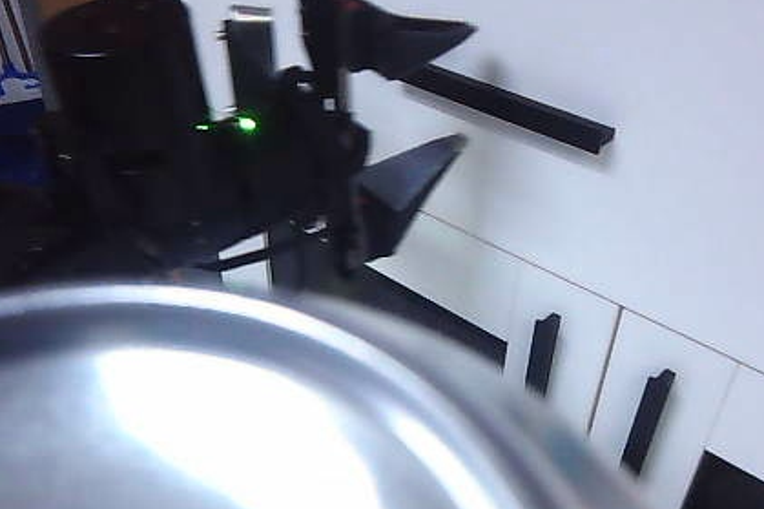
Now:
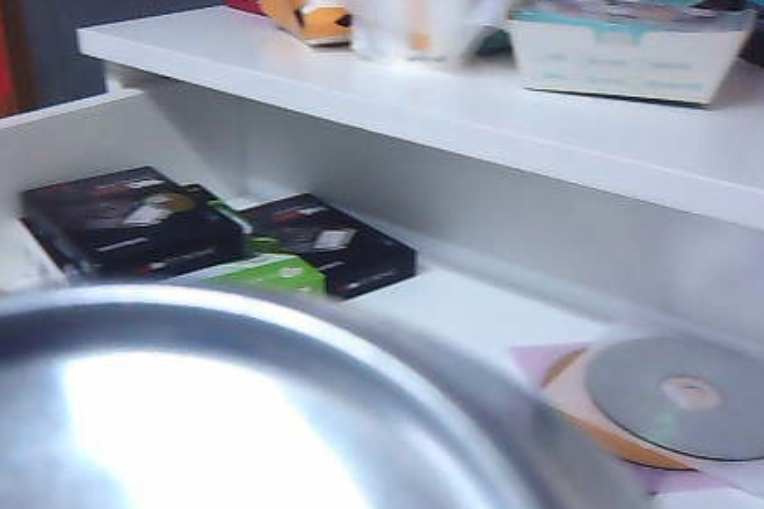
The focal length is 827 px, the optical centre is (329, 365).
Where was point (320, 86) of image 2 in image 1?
out of view
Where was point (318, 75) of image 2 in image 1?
out of view
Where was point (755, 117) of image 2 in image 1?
out of view
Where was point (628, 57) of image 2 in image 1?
out of view
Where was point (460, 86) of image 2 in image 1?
out of view
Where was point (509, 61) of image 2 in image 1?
out of view
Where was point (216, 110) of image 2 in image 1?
out of view
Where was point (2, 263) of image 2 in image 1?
hidden
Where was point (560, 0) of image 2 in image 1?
out of view
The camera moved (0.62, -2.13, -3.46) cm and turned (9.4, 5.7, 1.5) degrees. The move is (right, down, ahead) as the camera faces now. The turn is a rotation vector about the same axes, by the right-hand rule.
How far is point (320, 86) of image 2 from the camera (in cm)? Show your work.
Same point in image 1: out of view, so can't triangulate
Depth by eye ≈ 51.0 cm
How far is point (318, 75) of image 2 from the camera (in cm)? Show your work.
Same point in image 1: out of view, so can't triangulate
Depth by eye ≈ 53.3 cm
